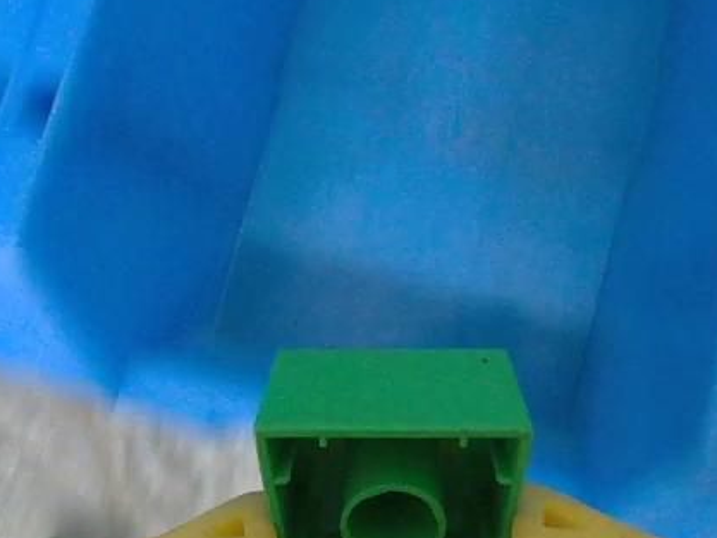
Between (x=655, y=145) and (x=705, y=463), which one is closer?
(x=705, y=463)

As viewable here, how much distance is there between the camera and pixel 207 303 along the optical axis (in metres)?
0.230

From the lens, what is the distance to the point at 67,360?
0.169 meters

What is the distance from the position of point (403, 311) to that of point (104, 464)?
0.121m

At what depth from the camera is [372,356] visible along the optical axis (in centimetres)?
8.3

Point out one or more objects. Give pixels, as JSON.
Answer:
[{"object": "green lego", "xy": [394, 499]}]

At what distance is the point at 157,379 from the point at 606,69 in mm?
176

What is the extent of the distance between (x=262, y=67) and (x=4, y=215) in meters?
0.112

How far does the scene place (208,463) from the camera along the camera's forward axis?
237 millimetres

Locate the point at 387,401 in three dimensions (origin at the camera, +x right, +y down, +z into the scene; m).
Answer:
(0.003, 0.015, 0.074)

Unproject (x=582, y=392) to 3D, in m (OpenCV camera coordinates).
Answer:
(0.069, 0.038, 0.203)

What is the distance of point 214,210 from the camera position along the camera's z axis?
217 mm

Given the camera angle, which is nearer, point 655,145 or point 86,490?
point 655,145

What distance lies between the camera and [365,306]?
0.758ft

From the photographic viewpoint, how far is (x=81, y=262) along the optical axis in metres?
0.158

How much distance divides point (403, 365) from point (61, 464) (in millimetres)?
208

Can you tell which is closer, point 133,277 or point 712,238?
point 712,238

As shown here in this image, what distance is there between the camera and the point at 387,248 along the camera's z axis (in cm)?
23.2
